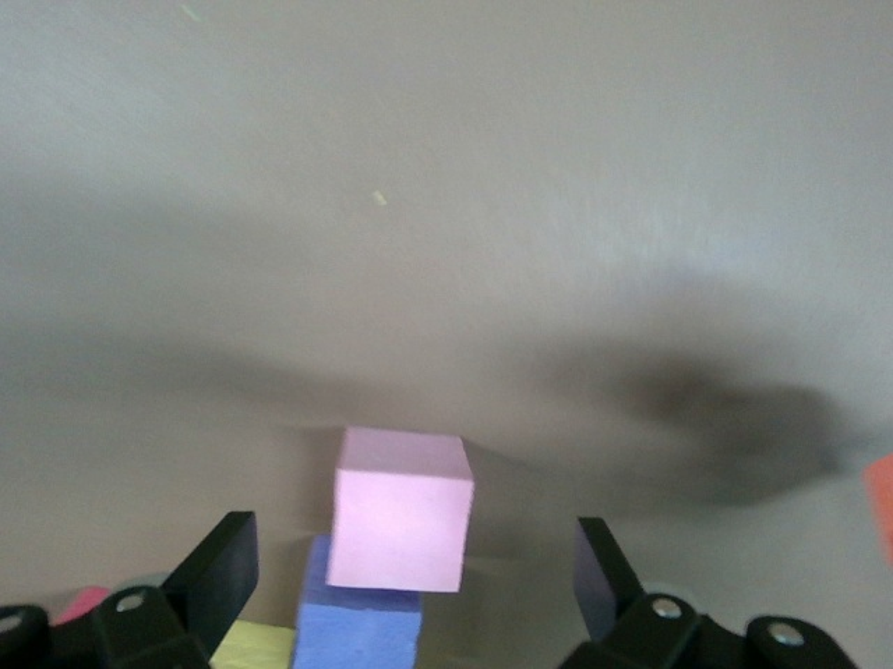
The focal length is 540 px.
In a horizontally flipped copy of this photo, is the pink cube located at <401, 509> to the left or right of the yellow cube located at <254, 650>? left
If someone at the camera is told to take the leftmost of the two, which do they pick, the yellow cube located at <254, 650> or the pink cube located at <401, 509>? the yellow cube
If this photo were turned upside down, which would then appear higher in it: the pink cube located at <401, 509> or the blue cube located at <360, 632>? the blue cube
